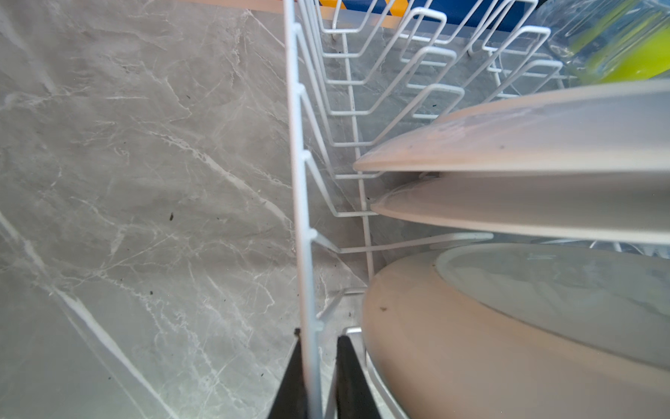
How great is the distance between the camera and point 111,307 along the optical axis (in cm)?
15.5

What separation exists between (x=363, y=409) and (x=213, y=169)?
17.8 cm

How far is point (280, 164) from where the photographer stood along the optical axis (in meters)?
0.203

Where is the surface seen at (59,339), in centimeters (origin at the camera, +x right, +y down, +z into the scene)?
(-16.7, 7.4, 14.6)

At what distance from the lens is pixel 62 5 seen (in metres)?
0.192

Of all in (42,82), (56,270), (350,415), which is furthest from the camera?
(42,82)

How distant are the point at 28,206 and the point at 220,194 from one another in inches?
4.73

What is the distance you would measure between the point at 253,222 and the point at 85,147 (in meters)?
0.129

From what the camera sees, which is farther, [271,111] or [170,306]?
[271,111]

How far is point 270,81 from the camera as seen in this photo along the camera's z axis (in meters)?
0.218

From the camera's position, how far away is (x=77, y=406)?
141 millimetres

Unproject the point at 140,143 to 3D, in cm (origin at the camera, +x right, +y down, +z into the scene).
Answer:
(-14.6, -4.6, 18.2)

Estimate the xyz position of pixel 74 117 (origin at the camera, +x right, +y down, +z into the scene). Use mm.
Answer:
(-191, -63, 175)

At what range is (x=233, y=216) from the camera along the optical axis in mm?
185

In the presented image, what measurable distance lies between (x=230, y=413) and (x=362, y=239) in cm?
13.9

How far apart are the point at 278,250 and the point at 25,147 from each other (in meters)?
0.186

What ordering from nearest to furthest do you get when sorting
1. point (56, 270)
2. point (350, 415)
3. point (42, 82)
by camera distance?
point (350, 415) → point (56, 270) → point (42, 82)

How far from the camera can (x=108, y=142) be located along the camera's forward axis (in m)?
0.177

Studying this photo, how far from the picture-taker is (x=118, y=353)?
151 mm

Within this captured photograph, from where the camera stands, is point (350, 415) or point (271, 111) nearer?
point (350, 415)

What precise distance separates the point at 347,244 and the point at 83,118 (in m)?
0.215

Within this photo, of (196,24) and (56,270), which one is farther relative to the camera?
(196,24)

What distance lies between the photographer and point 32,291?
0.484 ft
